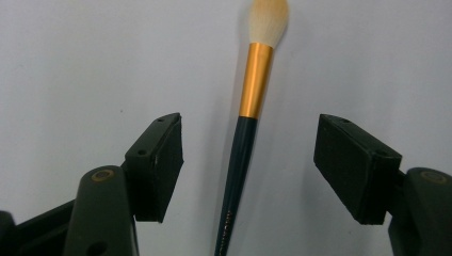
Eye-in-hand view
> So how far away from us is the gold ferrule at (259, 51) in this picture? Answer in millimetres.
143 millimetres
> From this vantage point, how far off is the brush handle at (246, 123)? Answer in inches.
5.7 inches
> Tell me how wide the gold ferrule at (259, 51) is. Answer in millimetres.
15 millimetres
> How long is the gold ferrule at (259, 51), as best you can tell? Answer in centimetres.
4.5 centimetres
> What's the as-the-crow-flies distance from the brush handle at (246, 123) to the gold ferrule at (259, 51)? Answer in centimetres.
4.5 centimetres
